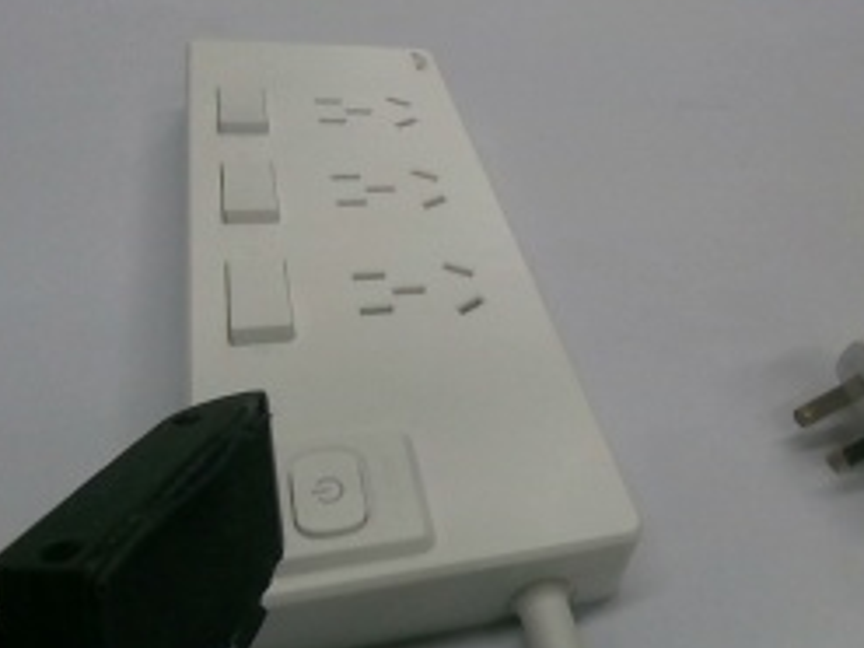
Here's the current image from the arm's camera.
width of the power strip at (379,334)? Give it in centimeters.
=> 8.4 cm.
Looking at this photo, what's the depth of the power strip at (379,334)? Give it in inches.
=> 6.9 in.
